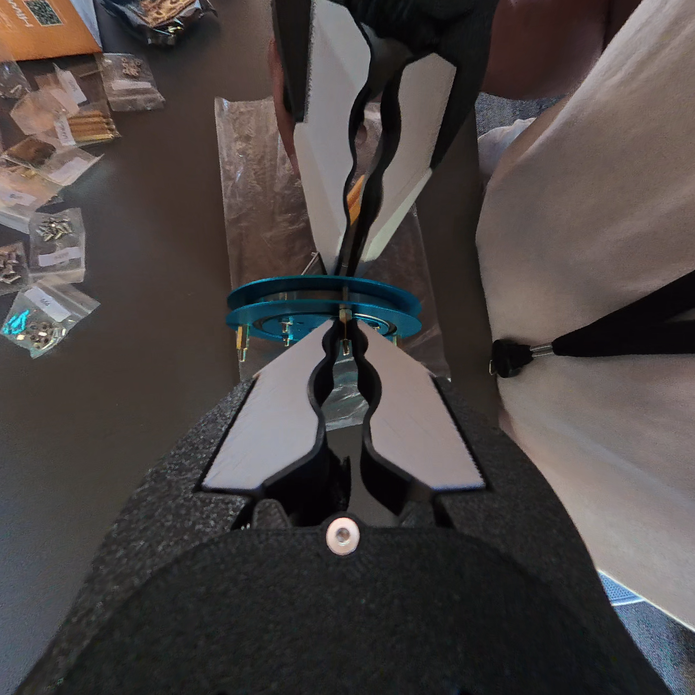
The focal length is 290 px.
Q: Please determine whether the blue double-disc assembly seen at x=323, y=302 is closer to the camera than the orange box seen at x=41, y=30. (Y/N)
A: Y
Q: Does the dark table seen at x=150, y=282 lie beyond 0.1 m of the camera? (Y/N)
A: Y
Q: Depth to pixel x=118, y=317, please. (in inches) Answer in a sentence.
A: In this image, the depth of pixel x=118, y=317 is roughly 9.1 in.
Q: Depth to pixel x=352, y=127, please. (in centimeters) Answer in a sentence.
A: In camera coordinates, pixel x=352, y=127 has a depth of 12.4 cm.
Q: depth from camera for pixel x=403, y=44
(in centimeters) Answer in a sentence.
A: In this image, the depth of pixel x=403, y=44 is roughly 13.2 cm.
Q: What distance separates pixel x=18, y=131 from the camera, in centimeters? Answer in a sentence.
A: Seen from the camera, pixel x=18, y=131 lies at a depth of 24.2 cm.
